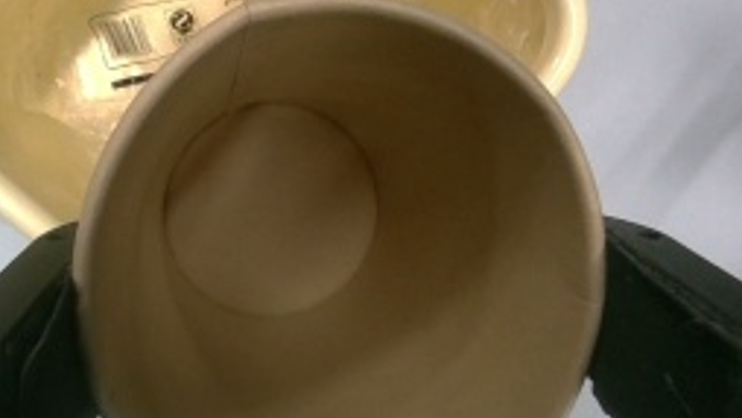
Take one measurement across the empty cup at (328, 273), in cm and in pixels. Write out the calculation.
Real span: about 6.2 cm
Edge pixels: (74, 273), (603, 273)
Span in the image = 603 - 74 = 529 px
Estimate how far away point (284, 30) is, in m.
0.07
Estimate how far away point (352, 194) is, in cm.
15.4
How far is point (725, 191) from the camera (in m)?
0.37
